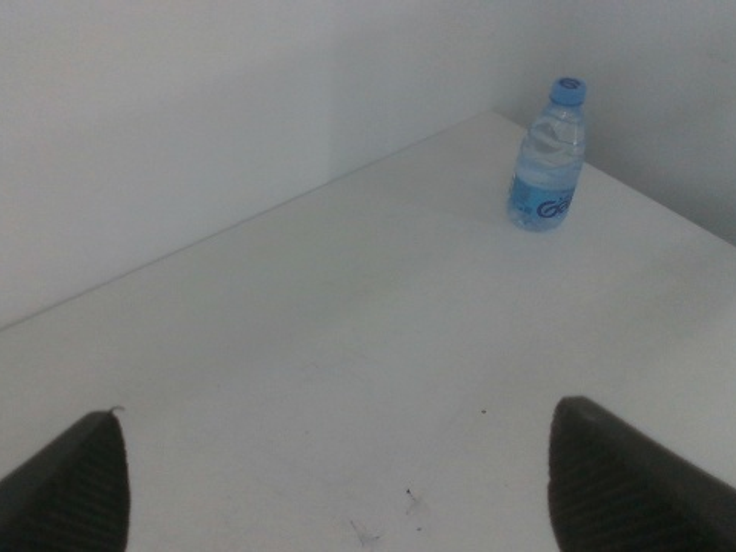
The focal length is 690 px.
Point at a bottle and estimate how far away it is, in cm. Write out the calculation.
Pixel: (552, 146)
Edges: (530, 230), (572, 78)
Apparent span = √((572 - 530)² + (230 - 78)²) = 158 px
Actual span ≈ 16.5 cm
Distance from the camera = focal length × actual span / apparent span = 690 × 16.5 / 158 = 72.1 cm
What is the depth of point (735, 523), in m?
0.076
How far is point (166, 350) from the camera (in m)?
0.645
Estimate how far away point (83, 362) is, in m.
0.638
